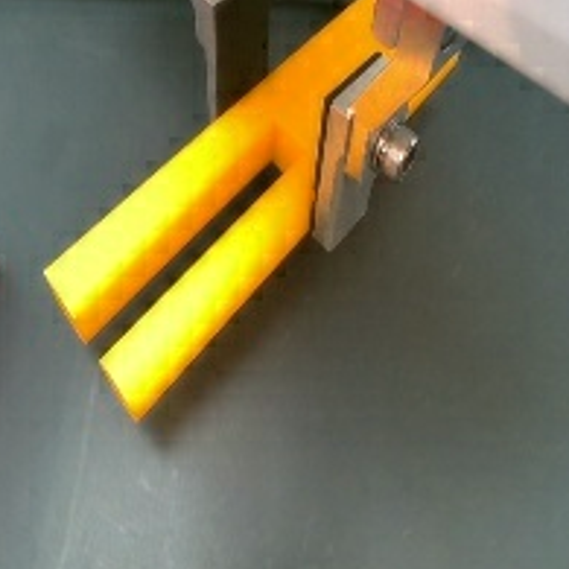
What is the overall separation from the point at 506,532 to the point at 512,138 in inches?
4.63

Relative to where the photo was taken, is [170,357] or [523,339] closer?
[170,357]

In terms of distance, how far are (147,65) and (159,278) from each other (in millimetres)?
83

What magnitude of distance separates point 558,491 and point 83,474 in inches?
5.34

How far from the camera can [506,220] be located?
0.174 meters

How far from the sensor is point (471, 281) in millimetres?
162

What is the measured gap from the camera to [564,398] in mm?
148

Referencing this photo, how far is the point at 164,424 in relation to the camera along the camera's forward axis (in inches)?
5.30

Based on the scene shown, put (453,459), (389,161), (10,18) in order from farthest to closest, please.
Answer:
(10,18) → (453,459) → (389,161)

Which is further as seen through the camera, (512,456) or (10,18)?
(10,18)

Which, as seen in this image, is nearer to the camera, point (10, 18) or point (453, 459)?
point (453, 459)

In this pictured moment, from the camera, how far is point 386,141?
0.384 ft

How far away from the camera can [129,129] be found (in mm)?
178

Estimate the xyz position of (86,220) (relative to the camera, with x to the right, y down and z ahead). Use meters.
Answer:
(-0.072, -0.017, 0.160)

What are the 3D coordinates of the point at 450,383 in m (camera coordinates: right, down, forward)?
(0.052, 0.023, 0.147)

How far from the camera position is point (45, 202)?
0.529 ft

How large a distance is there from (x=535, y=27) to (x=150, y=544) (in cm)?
12.1

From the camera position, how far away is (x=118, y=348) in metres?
0.119

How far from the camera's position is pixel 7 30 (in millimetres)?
196

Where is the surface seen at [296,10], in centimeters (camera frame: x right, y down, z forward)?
(0.5, -9.8, 21.3)

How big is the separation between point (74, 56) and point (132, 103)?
0.119 ft

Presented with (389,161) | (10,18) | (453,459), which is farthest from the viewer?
(10,18)
